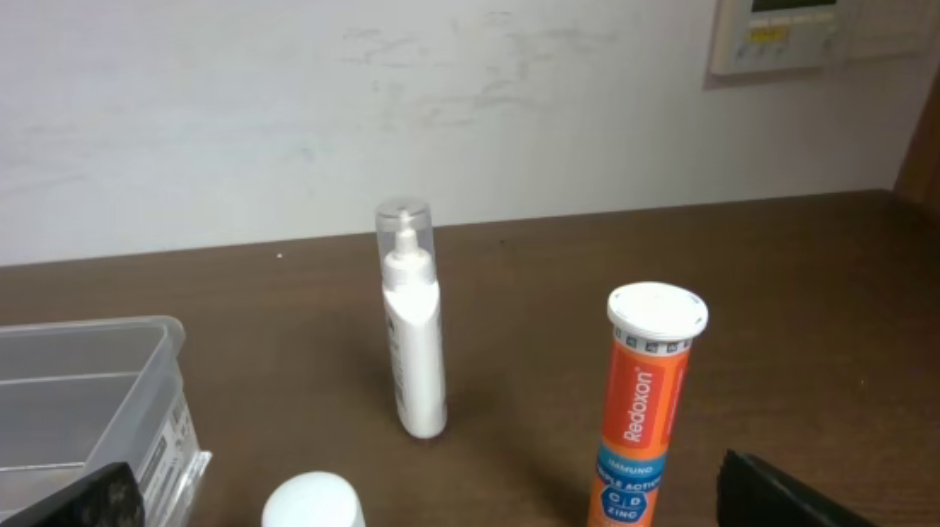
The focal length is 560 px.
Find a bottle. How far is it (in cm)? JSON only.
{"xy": [405, 239], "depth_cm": 29.5}
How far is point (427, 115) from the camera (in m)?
0.583
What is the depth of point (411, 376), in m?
0.319
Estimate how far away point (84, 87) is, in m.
0.552
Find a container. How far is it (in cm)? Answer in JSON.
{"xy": [655, 311], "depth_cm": 20.3}
